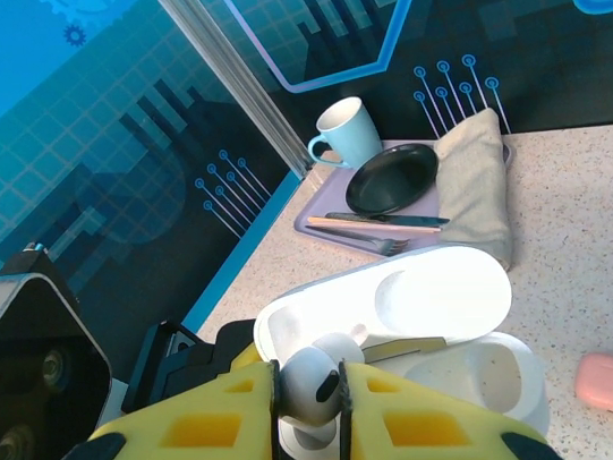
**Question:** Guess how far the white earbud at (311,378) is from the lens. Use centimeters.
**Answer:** 8.6 cm

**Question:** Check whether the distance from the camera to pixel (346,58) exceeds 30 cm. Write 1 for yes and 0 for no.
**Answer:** 1

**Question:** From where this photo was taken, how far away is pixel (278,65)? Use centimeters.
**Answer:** 77.2 cm

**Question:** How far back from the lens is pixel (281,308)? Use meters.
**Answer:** 0.113 m

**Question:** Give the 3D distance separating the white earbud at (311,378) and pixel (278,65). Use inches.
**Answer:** 29.9 in

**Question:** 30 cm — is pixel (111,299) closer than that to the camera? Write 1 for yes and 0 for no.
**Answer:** 0

